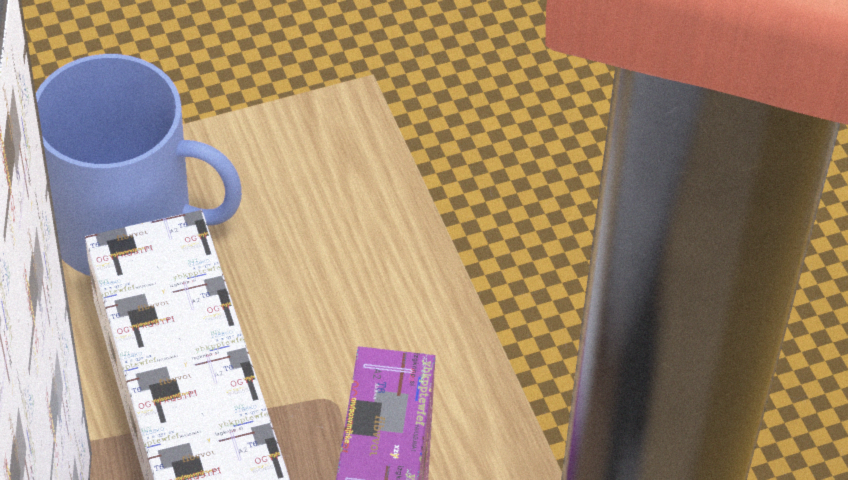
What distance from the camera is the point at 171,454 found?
127.3 centimetres

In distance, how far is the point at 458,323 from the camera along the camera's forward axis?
1.414 metres

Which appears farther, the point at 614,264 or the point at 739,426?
the point at 739,426

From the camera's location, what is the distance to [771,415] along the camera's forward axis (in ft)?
8.132

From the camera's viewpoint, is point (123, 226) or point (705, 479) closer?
point (705, 479)

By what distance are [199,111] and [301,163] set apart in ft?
4.066

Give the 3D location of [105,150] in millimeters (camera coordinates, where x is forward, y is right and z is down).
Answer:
(1457, -196, -55)

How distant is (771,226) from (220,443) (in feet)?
1.885

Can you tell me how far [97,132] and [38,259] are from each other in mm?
470

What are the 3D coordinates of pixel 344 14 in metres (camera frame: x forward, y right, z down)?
(2.805, -0.094, -0.268)

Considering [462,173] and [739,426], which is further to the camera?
[462,173]

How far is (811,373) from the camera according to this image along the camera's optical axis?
8.243ft

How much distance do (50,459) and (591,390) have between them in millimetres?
268

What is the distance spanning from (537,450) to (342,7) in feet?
4.960

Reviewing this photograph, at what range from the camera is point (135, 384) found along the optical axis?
51.15 inches

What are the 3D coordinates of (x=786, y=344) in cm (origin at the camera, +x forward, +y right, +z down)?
(253.4, 38.9, 11.2)

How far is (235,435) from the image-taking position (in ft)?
4.203

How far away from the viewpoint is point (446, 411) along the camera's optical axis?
4.515 feet

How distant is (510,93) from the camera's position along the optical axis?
2737 millimetres

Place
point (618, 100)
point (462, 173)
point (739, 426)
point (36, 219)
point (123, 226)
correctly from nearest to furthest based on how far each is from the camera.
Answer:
point (618, 100) → point (739, 426) → point (36, 219) → point (123, 226) → point (462, 173)

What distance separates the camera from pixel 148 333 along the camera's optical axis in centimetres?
132.0

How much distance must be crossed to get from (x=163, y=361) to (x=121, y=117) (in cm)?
19.3

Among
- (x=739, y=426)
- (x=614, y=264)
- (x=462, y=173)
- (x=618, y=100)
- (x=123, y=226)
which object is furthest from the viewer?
(x=462, y=173)
